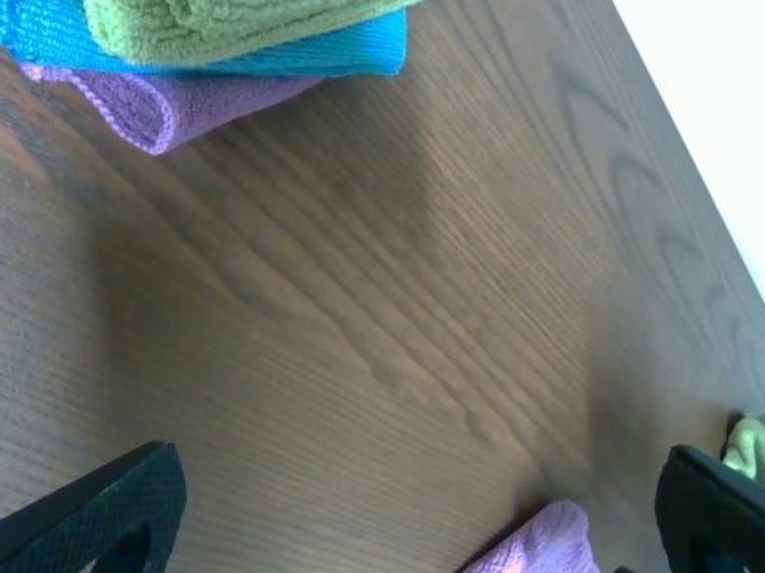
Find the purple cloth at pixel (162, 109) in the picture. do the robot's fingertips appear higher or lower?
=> lower
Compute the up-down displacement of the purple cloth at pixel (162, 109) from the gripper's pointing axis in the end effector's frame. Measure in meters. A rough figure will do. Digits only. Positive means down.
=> -0.05
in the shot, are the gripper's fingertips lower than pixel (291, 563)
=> no
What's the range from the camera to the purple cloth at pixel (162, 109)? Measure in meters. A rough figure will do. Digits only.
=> 0.17
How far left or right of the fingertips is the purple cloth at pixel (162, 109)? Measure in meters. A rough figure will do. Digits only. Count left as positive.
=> 0.08
